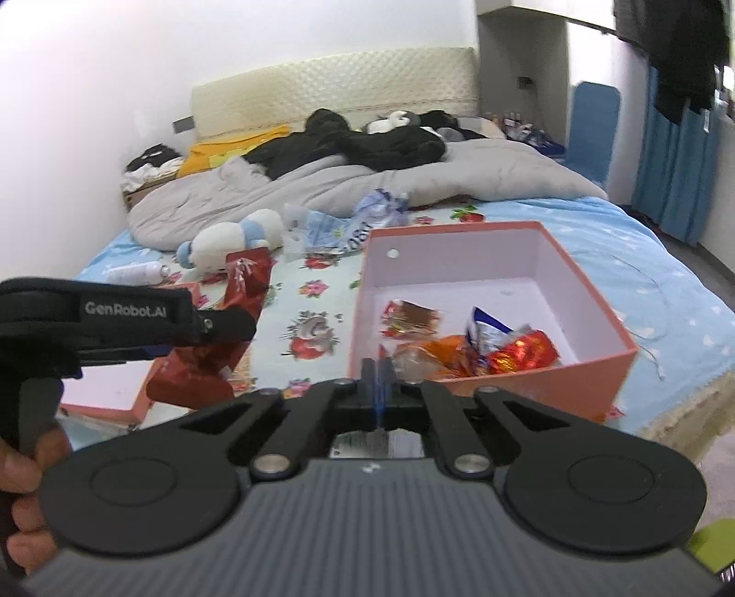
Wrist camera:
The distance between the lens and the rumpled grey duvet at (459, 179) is 86.1cm.
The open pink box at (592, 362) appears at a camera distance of 26.3cm.
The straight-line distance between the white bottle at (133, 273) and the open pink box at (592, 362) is 92.0cm.
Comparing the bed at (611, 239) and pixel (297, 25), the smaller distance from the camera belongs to the bed at (611, 239).
